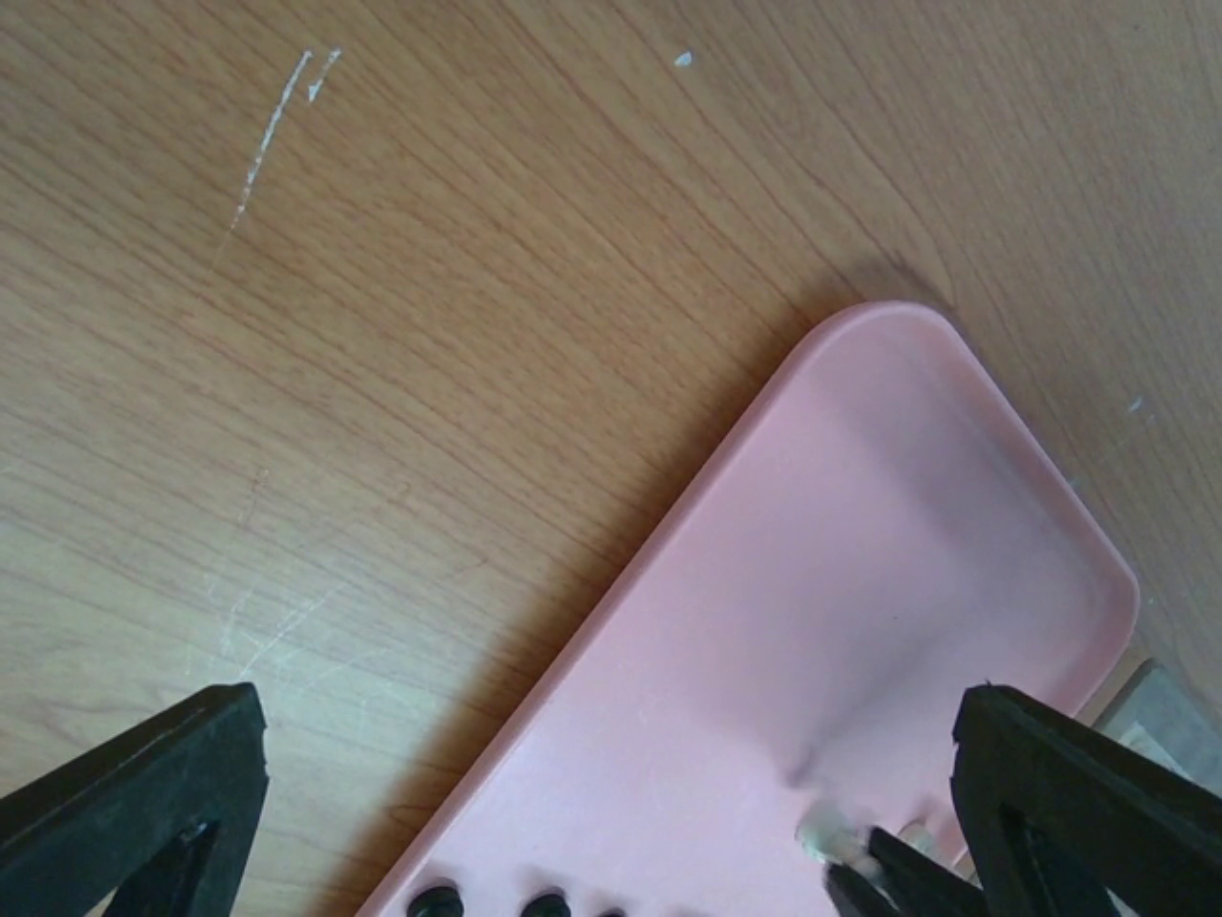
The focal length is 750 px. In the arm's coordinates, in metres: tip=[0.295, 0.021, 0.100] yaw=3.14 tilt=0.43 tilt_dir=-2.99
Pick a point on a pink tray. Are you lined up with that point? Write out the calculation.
Pink tray: at (881, 549)
Going straight down, the gripper lands at: (448, 486)
Gap right in the image ≈ 0.131 m
Gap up in the image ≈ -0.043 m
Image right, in the arm's axes = (cos(yaw), sin(yaw)) = (cos(3.14), sin(3.14)) = (-1.000, 0.002)
Image up, in the arm's axes = (-sin(yaw), cos(yaw)) = (-0.002, -1.000)
Move = gap right · image right + gap up · image up = 0.131 · (-1.000, 0.002) + (-0.043) · (-0.002, -1.000) = (-0.131, 0.043) m
Goal = tip + move = (0.295, 0.021) + (-0.131, 0.043) = (0.164, 0.064) m
Length of the move = √((-0.131)² + 0.043²) = 0.138 m
Lined up (within 0.02 m)? 0.138 ≥ 0.02, so no
